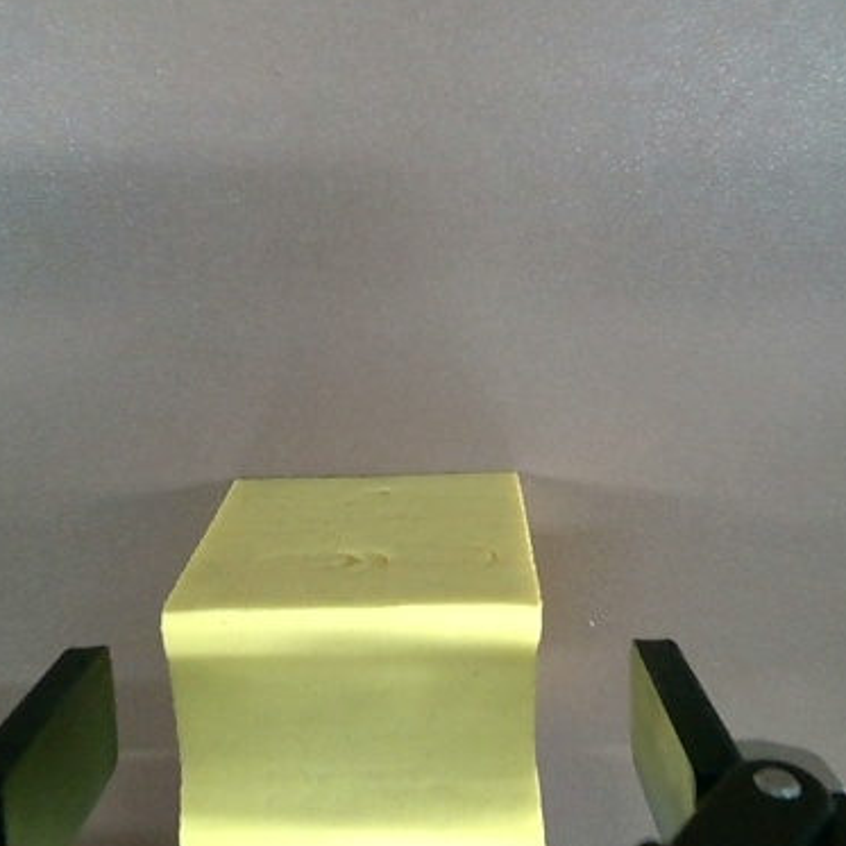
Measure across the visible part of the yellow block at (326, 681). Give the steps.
Real size ≈ 5.6 cm
Endpoints: (174, 685), (535, 676)
Size in the image = √((535 - 174)² + (685 - 676)²) = 361 px
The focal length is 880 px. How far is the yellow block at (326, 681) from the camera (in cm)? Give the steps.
Depth = focal length × real size / size in the image = 880 × 5.6 / 361 = 13.7 cm
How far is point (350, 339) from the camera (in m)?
0.187
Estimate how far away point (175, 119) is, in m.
0.179
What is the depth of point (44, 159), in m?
0.181
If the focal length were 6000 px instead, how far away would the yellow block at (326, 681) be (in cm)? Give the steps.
Depth = focal length × real size / size in the image = 6000 × 5.6 / 361 = 93.1 cm
